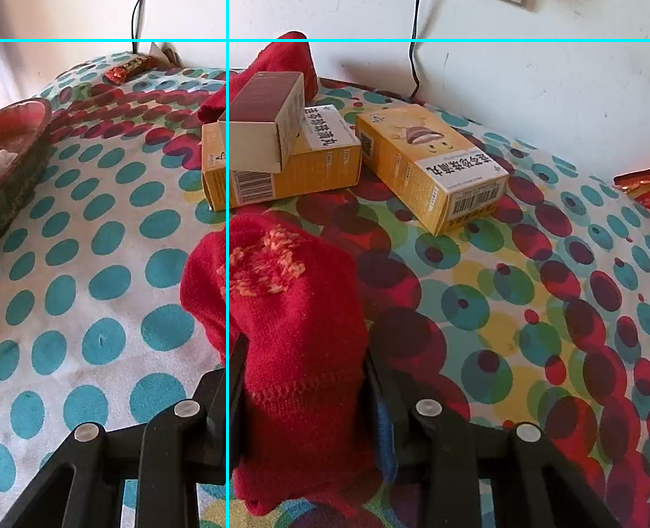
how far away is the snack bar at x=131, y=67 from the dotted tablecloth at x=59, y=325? 35.4 centimetres
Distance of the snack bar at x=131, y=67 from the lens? Somewhere near 32.3 centimetres.
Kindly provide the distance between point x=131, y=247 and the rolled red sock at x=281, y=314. About 11.8 centimetres, straight-line.
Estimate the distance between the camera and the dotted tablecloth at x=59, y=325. About 13.0 centimetres.
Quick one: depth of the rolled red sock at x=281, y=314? The rolled red sock at x=281, y=314 sits about 9.3 centimetres away.
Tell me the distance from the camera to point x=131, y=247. About 16.3 centimetres from the camera.
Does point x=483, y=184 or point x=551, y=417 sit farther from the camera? Point x=483, y=184 is farther.
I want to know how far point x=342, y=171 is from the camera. 18.1 centimetres or so.
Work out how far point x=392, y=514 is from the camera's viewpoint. The depth is 9.2 centimetres.
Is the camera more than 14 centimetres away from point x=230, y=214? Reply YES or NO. YES.
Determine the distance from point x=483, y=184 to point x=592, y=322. Looks like 9.6 centimetres.
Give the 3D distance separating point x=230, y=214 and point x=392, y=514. I get 16.1 centimetres.
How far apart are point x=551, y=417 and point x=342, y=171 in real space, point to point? My estimate is 16.1 centimetres.
